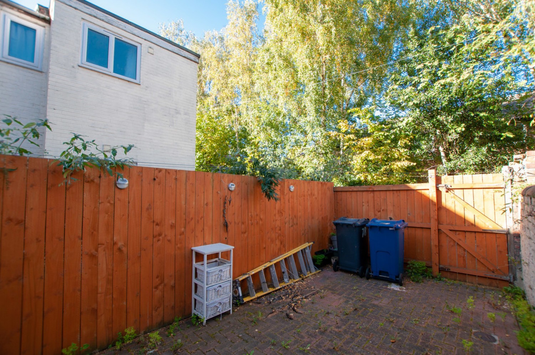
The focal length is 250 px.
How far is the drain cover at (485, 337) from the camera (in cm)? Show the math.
Endpoints: (473, 333), (498, 340)
Real size ≈ 30.1 cm
Size in the image = √((498 − 473)² + (340 − 333)²) = 26 px
Depth = focal length × real size / size in the image = 250 × 30.1 / 26 = 289.4 cm
